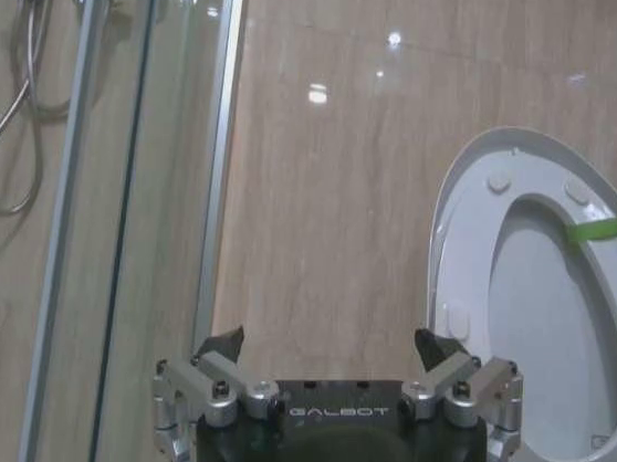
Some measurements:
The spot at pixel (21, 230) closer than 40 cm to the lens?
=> nope
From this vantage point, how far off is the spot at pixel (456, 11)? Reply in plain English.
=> The camera is 90.3 cm from the spot at pixel (456, 11).
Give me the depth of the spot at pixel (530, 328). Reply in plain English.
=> Around 57.1 cm.
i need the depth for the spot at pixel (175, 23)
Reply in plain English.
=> It's roughly 57.0 cm from the lens.
